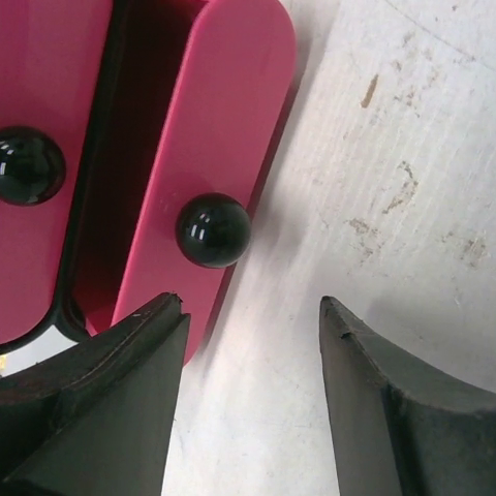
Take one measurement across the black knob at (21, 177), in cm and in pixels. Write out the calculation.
Real span ≈ 2.9 cm
Edges: (21, 127), (21, 205)
Span in pixels = 205 − 127 = 78 px
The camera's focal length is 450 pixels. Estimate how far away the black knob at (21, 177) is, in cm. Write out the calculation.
Distance from the camera = focal length × real span ÷ span in pixels = 450 × 2.9 ÷ 78 = 16.7 cm
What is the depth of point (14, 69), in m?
0.166
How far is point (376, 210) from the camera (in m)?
0.166
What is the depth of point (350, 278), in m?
0.173
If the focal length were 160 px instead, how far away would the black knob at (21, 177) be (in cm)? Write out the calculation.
Distance from the camera = focal length × real span ÷ span in pixels = 160 × 2.9 ÷ 78 = 5.9 cm
